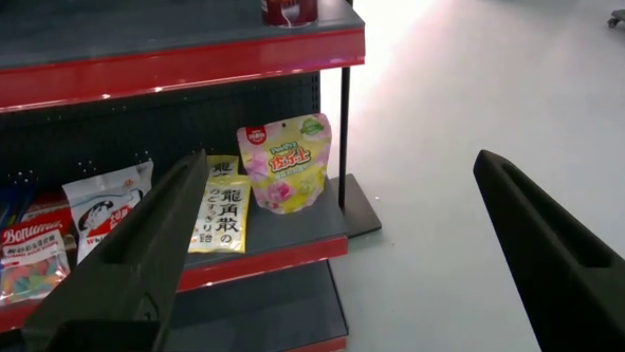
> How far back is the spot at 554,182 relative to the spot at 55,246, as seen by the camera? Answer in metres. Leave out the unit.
0.91
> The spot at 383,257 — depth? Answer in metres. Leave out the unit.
1.24
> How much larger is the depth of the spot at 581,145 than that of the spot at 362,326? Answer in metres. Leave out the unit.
0.65
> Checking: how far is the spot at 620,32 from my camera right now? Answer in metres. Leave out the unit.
2.54
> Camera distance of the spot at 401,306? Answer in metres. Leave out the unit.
1.13
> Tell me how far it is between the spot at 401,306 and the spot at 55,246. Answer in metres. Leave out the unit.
0.95
